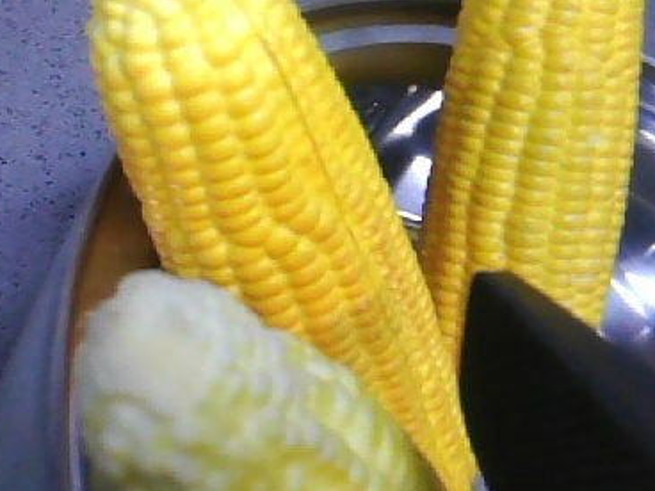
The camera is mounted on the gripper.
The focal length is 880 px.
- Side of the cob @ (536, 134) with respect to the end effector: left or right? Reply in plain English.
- Pretty sure it's right.
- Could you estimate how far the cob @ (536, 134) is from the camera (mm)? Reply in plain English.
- The depth is 216 millimetres.
